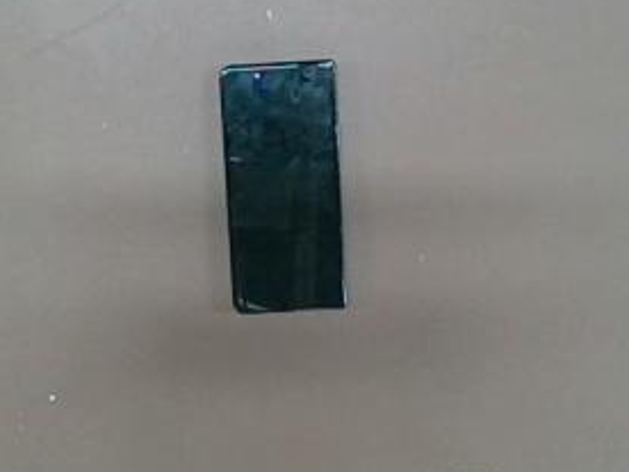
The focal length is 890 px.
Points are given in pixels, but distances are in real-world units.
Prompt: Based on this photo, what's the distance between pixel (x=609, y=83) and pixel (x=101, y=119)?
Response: ~318 mm.

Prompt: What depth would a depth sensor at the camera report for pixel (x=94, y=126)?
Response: ~543 mm.

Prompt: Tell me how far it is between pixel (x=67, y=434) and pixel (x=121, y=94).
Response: ~228 mm.

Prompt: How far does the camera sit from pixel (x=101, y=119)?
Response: ~542 mm.

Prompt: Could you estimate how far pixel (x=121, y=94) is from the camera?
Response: ~540 mm.

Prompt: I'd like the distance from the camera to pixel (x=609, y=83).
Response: ~557 mm.

